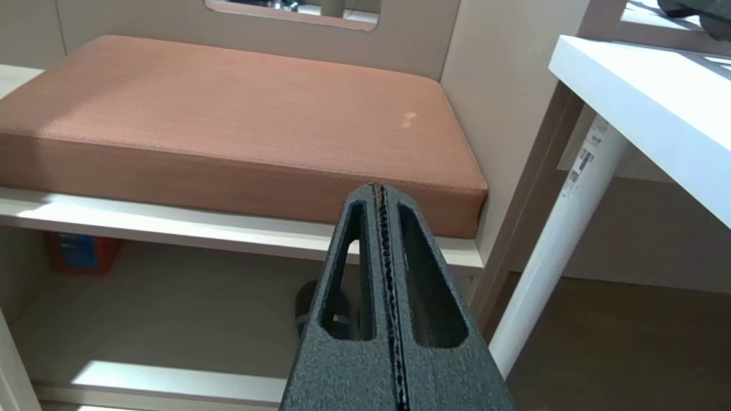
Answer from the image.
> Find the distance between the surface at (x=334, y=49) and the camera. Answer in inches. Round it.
37 in
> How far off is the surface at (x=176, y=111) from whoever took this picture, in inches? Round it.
26 in
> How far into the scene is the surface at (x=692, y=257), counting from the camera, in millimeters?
1315 mm
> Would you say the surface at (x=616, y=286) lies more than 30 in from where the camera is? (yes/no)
yes
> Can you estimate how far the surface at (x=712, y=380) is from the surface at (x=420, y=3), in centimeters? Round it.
105 cm
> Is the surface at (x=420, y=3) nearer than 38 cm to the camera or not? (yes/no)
no
